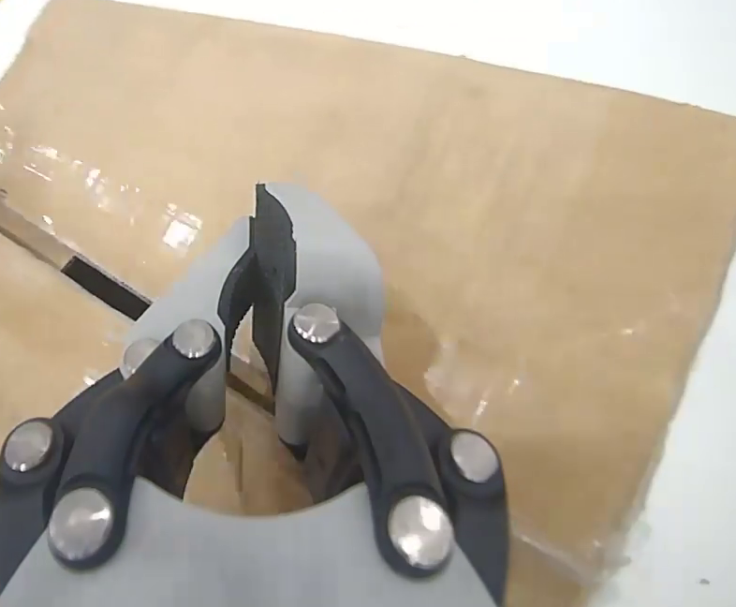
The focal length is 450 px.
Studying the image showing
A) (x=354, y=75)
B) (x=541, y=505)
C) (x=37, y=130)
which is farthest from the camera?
(x=37, y=130)

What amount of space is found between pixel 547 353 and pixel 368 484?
73 millimetres

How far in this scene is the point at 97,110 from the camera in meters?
0.169

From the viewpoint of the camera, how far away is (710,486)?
256 millimetres

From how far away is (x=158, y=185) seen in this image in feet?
0.513

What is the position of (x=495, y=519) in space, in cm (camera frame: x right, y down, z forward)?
(1.7, 3.0, 7.3)

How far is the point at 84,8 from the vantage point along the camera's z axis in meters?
0.183

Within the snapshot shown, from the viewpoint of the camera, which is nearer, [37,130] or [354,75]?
[354,75]

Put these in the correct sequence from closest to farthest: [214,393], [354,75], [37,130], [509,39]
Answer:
[214,393] < [354,75] < [37,130] < [509,39]

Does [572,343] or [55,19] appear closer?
[572,343]

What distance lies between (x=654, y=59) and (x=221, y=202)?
292 millimetres

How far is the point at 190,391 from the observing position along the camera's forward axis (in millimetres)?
79

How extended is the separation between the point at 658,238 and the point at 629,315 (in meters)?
0.021

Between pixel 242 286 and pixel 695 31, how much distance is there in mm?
340

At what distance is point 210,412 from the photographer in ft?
0.286

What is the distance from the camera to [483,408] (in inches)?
5.03

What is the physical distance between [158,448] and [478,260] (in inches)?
3.73

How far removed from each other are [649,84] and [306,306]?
301mm

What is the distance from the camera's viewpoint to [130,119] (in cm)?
16.5

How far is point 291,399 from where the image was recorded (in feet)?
0.303

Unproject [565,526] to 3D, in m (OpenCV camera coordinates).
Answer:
(0.044, 0.051, 0.122)

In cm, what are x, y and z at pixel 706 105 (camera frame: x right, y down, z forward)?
(19.8, -11.4, 28.0)

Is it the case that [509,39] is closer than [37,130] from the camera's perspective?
No
